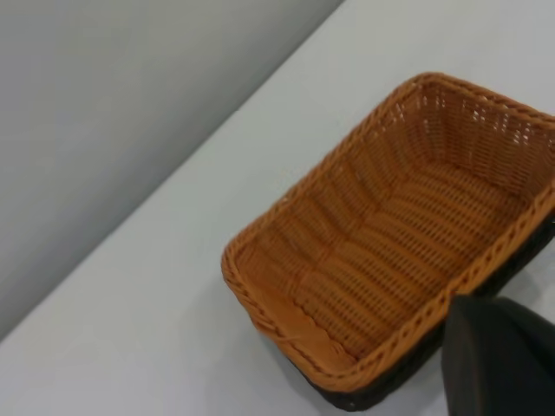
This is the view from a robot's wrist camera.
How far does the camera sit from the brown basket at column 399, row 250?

Roughly 53.9 centimeters.

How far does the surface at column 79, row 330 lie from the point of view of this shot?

67.4 centimeters from the camera.

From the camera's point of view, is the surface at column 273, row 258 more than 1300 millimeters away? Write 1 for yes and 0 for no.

0

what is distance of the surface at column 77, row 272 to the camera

Roughly 73.6 centimeters.

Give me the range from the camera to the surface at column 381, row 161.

The surface at column 381, row 161 sits about 57.0 centimeters away.

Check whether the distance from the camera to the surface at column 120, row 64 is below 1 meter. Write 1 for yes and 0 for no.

1

